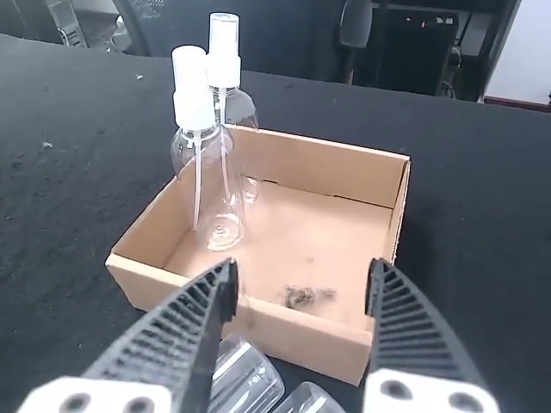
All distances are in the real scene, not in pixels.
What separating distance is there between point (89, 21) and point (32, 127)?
1976 mm

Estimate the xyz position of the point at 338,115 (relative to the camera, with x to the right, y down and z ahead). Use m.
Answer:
(0.068, -0.085, 0.386)

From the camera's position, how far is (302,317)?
0.190 m

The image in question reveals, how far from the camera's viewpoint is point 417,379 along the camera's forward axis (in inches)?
3.04

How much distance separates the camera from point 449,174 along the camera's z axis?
32.0 cm

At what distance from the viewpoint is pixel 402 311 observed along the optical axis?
0.101 metres

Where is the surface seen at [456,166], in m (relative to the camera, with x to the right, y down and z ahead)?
(0.155, -0.029, 0.325)

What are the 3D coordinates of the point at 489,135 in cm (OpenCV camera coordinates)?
(19.5, -5.9, 34.9)

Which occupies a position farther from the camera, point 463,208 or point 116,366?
point 463,208

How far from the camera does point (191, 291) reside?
0.113 m

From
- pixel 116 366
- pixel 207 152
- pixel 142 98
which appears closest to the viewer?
pixel 116 366

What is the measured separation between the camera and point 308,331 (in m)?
0.190

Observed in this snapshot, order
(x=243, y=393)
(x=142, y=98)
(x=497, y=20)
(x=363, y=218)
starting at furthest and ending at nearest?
(x=497, y=20) > (x=142, y=98) > (x=363, y=218) > (x=243, y=393)

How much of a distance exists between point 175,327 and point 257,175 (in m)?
0.226

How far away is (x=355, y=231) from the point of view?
0.928ft

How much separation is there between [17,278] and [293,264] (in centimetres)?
19.7

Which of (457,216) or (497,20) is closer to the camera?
(457,216)

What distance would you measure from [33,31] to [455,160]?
1.972m

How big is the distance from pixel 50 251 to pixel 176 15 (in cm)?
58.3

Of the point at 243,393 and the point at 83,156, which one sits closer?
the point at 243,393

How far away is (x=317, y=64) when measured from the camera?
742 millimetres

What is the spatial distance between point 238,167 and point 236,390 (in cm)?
14.2

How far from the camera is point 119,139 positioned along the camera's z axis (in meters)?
0.383
